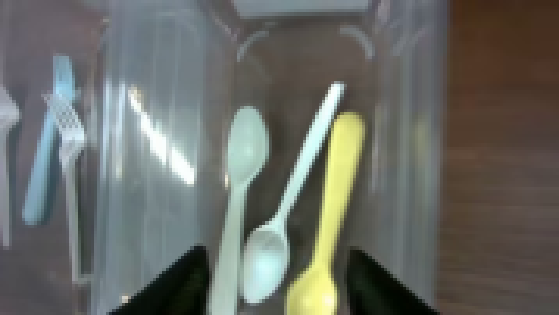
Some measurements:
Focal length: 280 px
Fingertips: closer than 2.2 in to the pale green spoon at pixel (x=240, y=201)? No
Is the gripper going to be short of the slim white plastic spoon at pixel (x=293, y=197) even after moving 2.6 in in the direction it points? Yes
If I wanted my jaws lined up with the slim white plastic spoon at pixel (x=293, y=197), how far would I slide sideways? Right: 0.4 in
